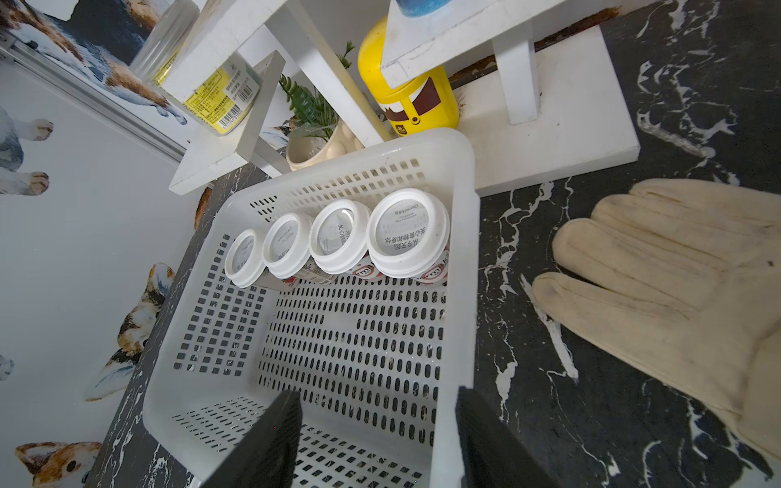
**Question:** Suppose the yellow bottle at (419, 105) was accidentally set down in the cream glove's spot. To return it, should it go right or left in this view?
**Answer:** left

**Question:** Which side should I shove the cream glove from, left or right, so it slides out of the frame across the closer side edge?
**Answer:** left

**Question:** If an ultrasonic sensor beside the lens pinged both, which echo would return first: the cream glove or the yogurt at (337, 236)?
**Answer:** the cream glove

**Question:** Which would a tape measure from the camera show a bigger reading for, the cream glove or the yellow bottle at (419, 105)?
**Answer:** the yellow bottle

